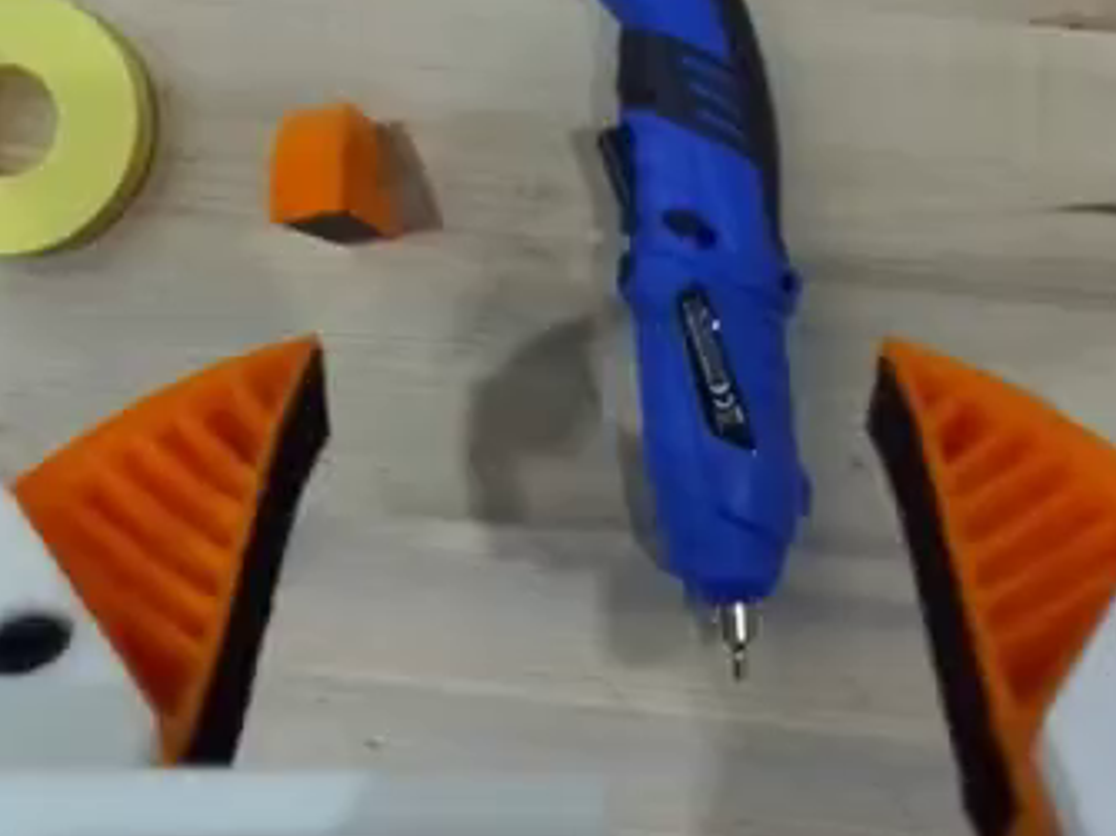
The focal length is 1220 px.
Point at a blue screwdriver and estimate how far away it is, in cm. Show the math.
Position in the image: (707, 284)
Opposite edges: (635, 320), (793, 298)
Apparent size = sqrt((793 - 635)^2 + (320 - 298)^2) = 160 px
Physical size: about 5.0 cm
Distance = focal length * physical size / apparent size = 1220 * 5.0 / 160 = 38.1 cm
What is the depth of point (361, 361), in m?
0.414
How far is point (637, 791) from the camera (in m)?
0.407
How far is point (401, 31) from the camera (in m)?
0.416
